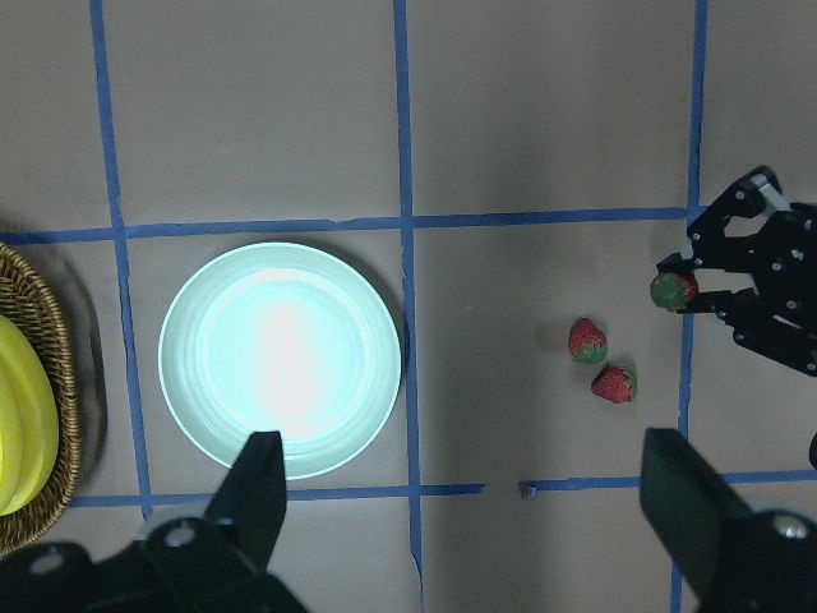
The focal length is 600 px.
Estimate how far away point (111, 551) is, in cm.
53.3
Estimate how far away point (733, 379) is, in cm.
51.8
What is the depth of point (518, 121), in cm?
48.1
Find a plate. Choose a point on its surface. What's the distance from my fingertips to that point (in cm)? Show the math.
Where the fingertips would meet: at (461, 448), depth ≈ 15.9 cm
Plate: at (278, 339), depth ≈ 49.8 cm
Ahead = object depth - fingertip depth = 49.8 - 15.9 = 33.9 cm
Right of the fingertips ≈ -12.8 cm
Down from the fingertips ≈ -0.9 cm
Total distance = sqrt(ahead^2 + right^2 + down^2) = sqrt(33.9^2 + (-12.8)^2 + (-0.9)^2) = 36.2 cm
